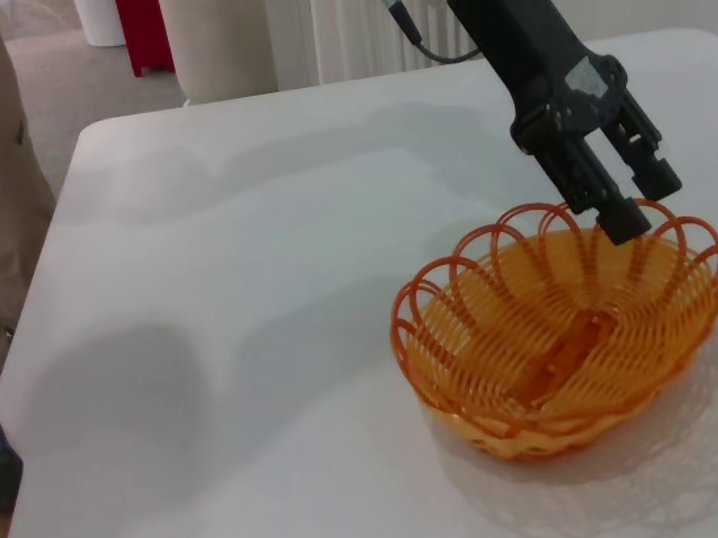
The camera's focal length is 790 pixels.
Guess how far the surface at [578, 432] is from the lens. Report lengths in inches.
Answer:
About 11.8 inches.
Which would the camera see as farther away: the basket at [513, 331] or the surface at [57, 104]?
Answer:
The surface at [57, 104].
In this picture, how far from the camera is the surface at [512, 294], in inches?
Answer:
About 15.5 inches.
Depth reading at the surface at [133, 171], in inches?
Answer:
About 24.1 inches.
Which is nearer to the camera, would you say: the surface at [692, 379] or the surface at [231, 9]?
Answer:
The surface at [692, 379].
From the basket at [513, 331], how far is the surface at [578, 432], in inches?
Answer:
About 3.3 inches.
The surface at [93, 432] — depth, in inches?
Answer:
About 14.4 inches.
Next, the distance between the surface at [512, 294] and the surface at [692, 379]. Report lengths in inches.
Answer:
About 3.5 inches.
